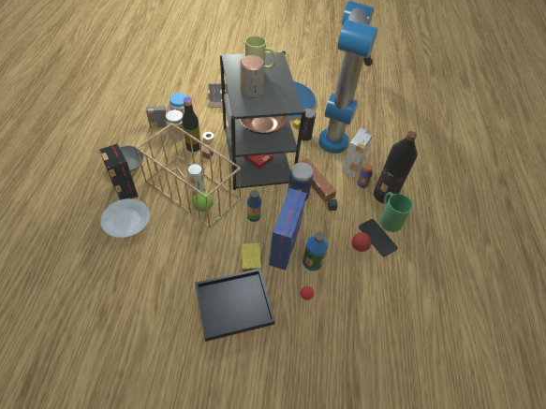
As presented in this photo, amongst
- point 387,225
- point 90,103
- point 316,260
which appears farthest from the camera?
point 90,103

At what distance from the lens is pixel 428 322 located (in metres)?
1.24

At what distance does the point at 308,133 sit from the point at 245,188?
1.179 ft

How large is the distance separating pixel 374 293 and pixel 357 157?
0.50m

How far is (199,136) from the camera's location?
1.57m

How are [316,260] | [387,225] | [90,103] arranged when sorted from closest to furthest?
[316,260] → [387,225] → [90,103]

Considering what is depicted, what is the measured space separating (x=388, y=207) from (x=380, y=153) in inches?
14.51

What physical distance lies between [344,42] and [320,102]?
0.57 m

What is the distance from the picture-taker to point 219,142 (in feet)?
5.42

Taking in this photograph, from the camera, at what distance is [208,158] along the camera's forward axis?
1591 mm

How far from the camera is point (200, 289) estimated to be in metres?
1.26

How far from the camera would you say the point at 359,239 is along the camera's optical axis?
1343 millimetres

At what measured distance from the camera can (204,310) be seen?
4.011 ft

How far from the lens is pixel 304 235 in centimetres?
140.8

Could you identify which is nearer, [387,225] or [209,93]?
[387,225]

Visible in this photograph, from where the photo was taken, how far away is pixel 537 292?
4.350 feet

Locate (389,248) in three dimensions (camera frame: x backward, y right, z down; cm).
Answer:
(-138.6, 39.6, 15.0)

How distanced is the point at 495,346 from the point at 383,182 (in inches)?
24.47

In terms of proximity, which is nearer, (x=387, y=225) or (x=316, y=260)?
(x=316, y=260)

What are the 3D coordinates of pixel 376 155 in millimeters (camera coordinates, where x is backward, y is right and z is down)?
(-1661, 420, -199)

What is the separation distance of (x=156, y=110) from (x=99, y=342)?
0.88 meters

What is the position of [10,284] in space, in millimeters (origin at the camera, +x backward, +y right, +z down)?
(-1240, -786, 241)
